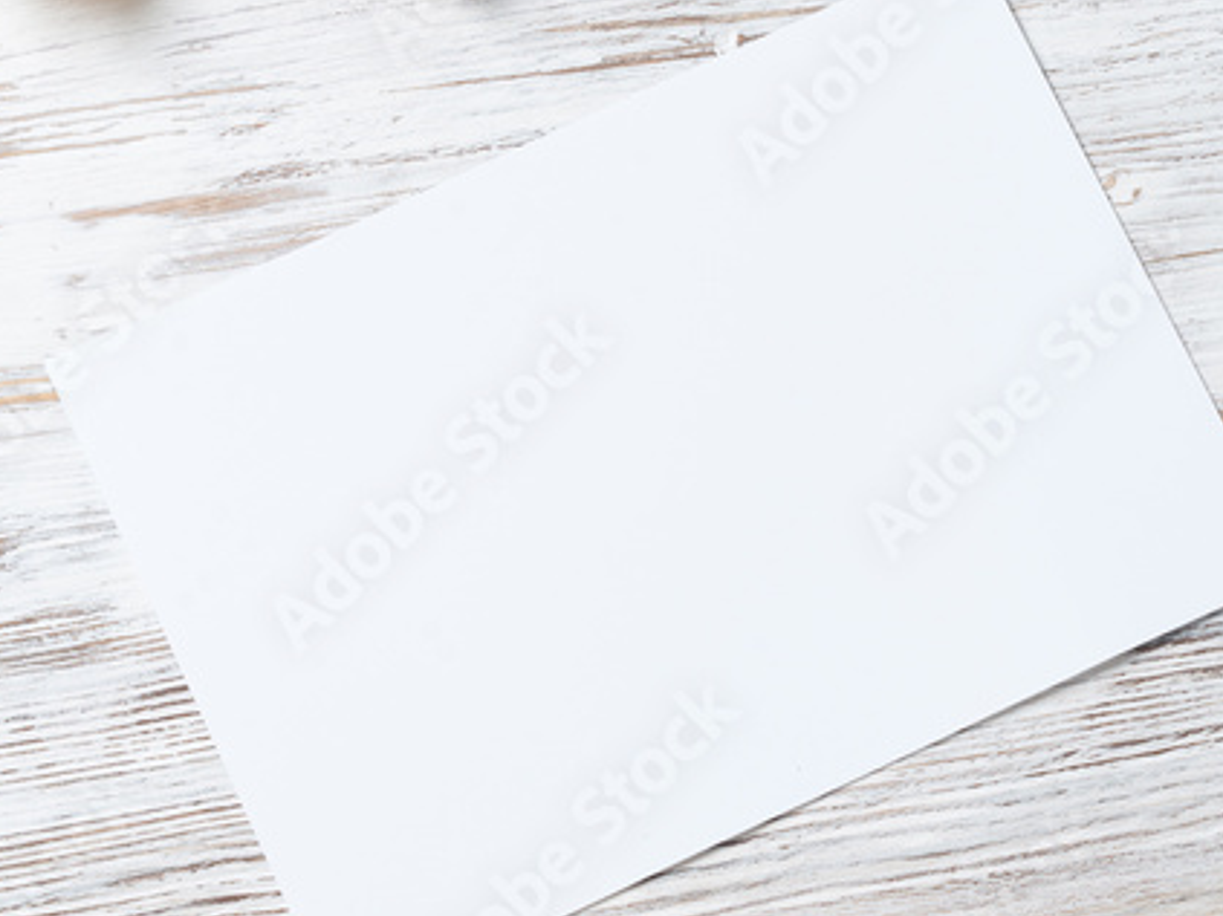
**Length of the white paper sheet (longest side)? A rough figure will do.**
8 in

**I'm curious how wide the white paper sheet is. A rough figure will do.**
6 in

**Please tell me the depth of the white paper sheet as seen from the camera. A rough figure will do.**
17 in

